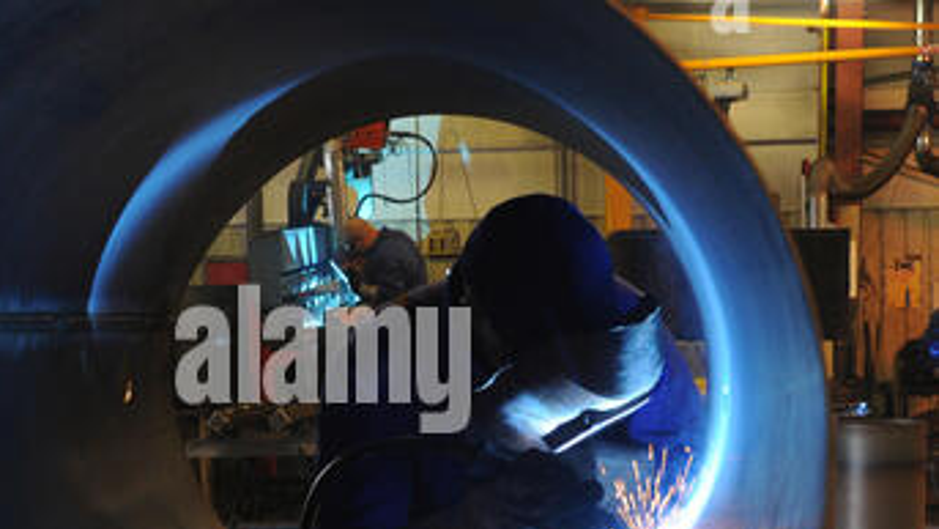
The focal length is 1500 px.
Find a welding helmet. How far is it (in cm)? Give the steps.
Pixel: (554, 324)
Edges: (507, 204), (595, 431)
Apparent size = √((595 - 507)² + (431 - 204)²) = 243 px
Real size ≈ 36.6 cm
Depth = focal length × real size / apparent size = 1500 × 36.6 / 243 = 225.9 cm
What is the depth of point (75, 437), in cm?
241.9
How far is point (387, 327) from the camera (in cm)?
261.1
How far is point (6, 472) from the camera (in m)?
2.200
